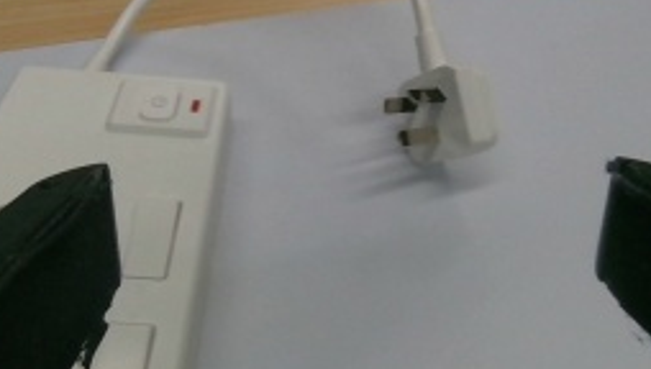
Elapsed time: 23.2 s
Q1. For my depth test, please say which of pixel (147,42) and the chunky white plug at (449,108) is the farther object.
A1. Pixel (147,42) is the farther one.

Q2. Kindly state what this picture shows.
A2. The picture shows a white power strip and a white three-pin plug on a pale surface, with dark gripper fingers at the sides.

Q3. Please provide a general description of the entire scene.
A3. A white power strip with a switch and a small red indicator lies on the left of a pale surface, and a white three-pin plug with a cable rests to its right. Dark gripper fingers are visible at the left and right edges, and a wood-toned surface appears along the top.

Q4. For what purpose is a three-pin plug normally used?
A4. Connecting an appliance to mains electricity.

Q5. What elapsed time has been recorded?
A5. 23.2 s

